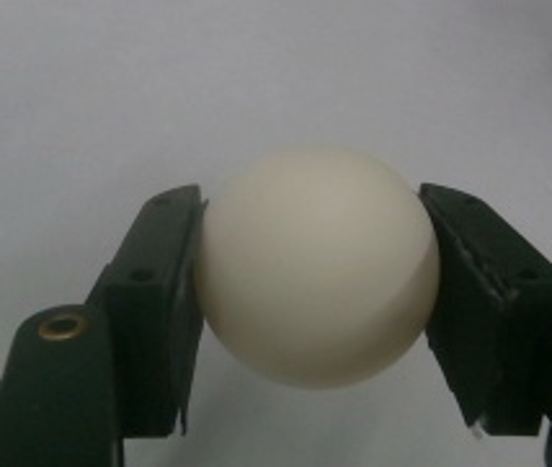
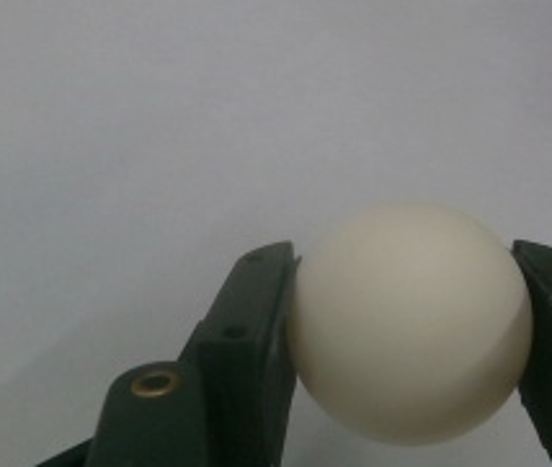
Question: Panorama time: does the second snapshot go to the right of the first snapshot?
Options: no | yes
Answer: no

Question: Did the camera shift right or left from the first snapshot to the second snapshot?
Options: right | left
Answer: left

